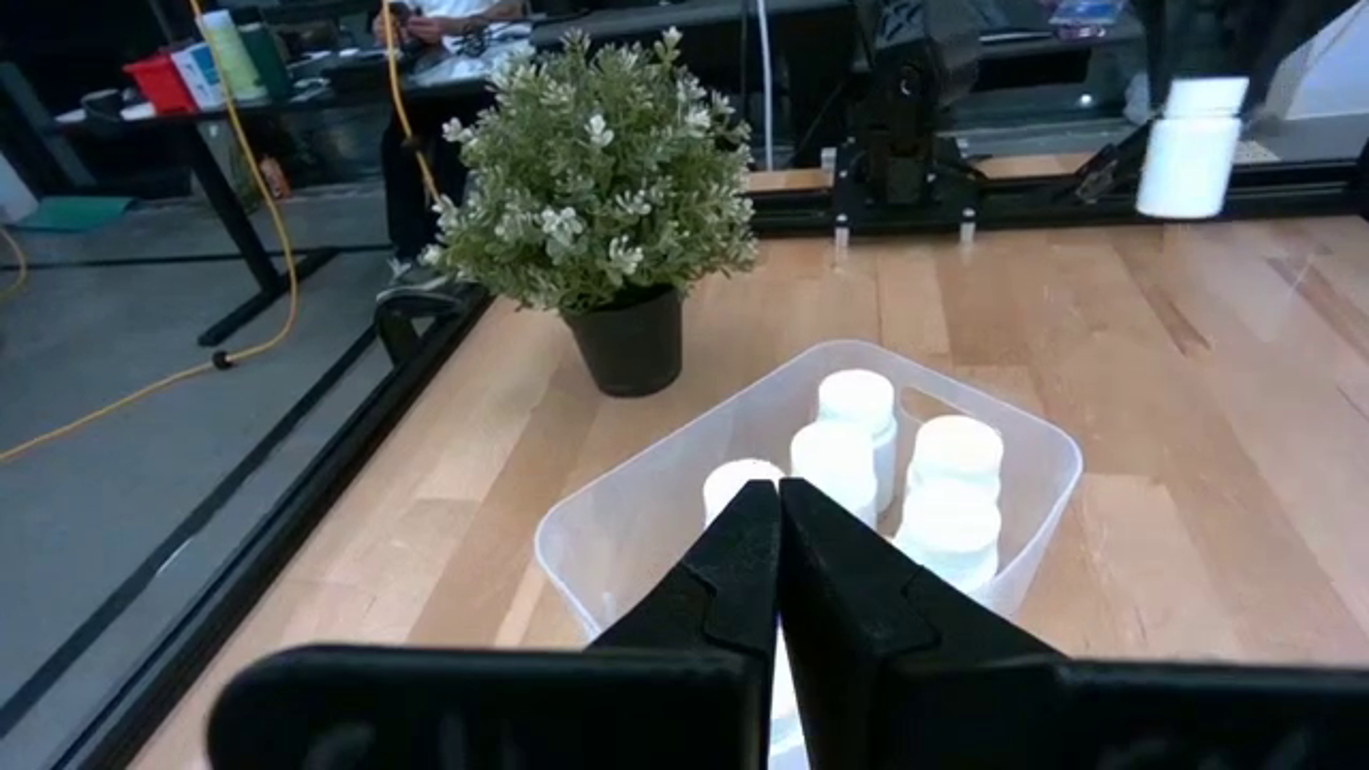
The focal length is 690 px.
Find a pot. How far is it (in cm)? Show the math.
Pixel: (629, 332)
Endpoints: (587, 362), (681, 327)
Size in the image = √((681 − 587)² + (362 − 327)²) = 100 px
Real size ≈ 6.6 cm
Depth = focal length × real size ÷ size in the image = 690 × 6.6 ÷ 100 = 45.5 cm
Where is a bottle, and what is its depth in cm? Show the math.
Pixel: (828, 448)
Endpoints: (792, 474), (873, 474)
Size in the image = 873 − 792 = 81 px
Real size ≈ 3.6 cm
Depth = focal length × real size ÷ size in the image = 690 × 3.6 ÷ 81 = 30.7 cm
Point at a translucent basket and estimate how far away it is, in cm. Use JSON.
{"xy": [621, 531], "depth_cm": 32.3}
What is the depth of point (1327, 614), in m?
0.290
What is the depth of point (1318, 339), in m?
0.432
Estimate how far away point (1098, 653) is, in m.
0.289
